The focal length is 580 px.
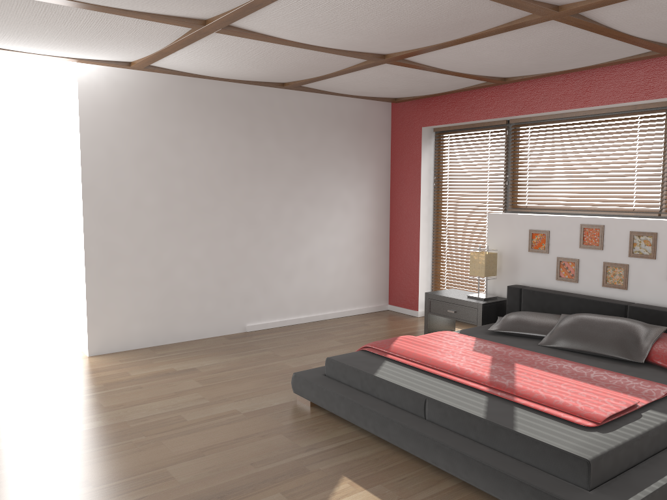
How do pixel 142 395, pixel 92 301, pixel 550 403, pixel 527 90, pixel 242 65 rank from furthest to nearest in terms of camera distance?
1. pixel 527 90
2. pixel 92 301
3. pixel 242 65
4. pixel 142 395
5. pixel 550 403

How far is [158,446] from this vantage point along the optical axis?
3.17m

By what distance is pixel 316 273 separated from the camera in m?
6.23

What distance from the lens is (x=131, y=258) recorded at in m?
5.03

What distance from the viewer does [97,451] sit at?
3108mm

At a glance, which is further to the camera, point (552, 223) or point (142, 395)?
point (552, 223)

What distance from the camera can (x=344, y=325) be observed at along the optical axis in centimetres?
605

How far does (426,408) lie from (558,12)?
88.2 inches

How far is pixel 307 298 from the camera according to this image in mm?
6183

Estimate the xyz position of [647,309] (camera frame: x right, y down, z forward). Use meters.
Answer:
(2.28, 0.43, 4.19)

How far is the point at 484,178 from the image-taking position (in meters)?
5.87

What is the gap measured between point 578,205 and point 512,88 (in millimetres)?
1237

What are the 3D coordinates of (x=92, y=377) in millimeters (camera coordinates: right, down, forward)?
(-1811, 958, 4346)

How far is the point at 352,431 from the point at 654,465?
1.55 meters

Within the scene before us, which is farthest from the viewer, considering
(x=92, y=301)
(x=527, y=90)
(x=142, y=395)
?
(x=527, y=90)

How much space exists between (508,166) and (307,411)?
3.30m

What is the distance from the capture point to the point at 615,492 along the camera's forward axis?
234 centimetres

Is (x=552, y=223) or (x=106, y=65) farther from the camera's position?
(x=552, y=223)

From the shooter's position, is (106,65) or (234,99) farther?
(234,99)

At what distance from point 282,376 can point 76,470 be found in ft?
5.71

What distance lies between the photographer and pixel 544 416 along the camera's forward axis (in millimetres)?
2822

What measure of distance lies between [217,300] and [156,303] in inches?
23.2

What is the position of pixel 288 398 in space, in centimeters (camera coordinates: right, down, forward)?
(-31, 101, 391)
